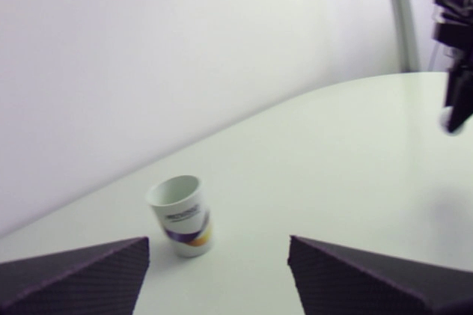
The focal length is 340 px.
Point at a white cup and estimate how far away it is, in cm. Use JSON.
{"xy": [182, 209], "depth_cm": 44.5}
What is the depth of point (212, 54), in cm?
88.8
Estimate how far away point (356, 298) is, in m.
0.068
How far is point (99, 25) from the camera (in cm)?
72.1
